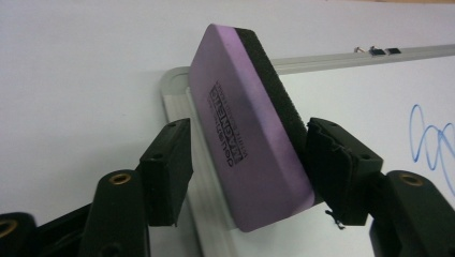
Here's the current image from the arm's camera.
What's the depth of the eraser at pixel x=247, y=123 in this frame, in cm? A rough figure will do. 12 cm
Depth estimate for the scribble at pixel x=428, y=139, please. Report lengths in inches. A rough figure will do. 8 in
